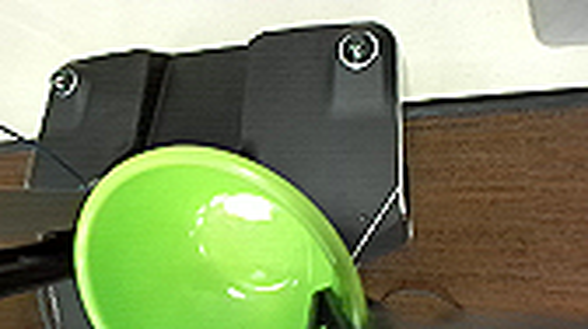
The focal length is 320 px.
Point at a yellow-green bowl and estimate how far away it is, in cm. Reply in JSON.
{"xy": [211, 246], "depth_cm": 16.7}
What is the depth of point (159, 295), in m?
0.154
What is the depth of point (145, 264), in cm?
15.5
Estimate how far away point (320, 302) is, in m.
0.123
